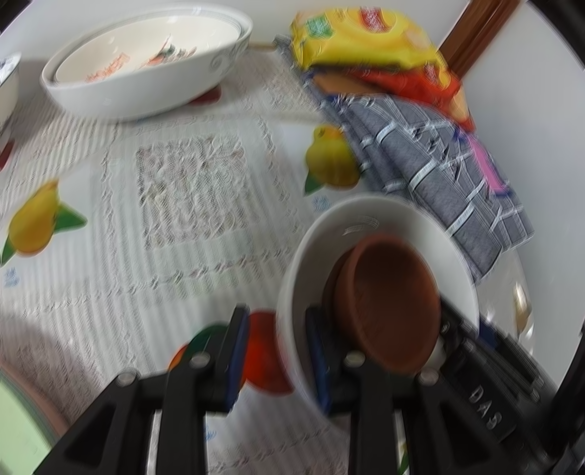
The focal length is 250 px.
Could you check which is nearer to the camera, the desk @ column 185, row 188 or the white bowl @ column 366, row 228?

The white bowl.

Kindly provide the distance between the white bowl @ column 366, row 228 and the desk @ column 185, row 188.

11.7 cm.

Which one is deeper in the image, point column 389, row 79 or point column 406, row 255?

Point column 389, row 79.

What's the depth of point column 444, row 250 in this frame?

12.9 cm.

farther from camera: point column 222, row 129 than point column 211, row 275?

Yes.

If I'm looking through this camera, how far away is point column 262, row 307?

14.0 cm.

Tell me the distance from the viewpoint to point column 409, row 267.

12.2 cm.

